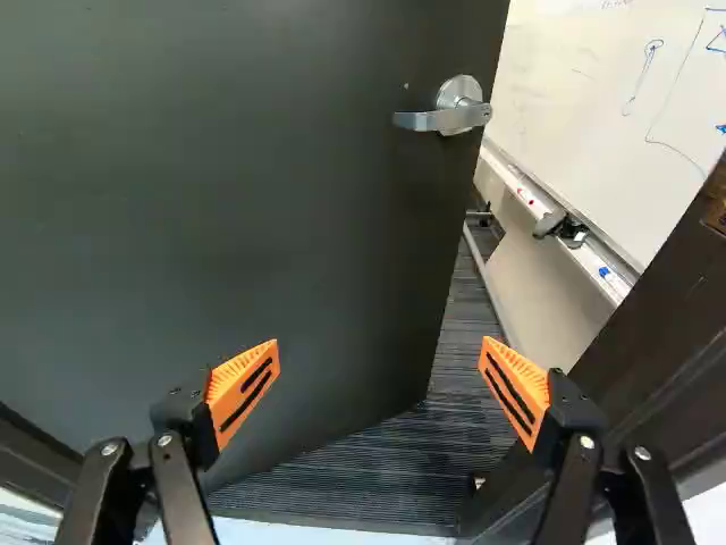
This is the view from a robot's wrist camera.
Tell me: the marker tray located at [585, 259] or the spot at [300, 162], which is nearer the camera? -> The spot at [300, 162]
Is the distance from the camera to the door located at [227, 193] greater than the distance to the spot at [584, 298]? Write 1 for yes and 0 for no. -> 0
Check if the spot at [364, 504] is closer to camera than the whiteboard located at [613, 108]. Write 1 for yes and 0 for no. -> 0
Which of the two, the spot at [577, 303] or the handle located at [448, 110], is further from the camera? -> The spot at [577, 303]
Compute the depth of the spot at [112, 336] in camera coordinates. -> 44.8 cm
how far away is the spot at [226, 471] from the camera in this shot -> 85.2 cm
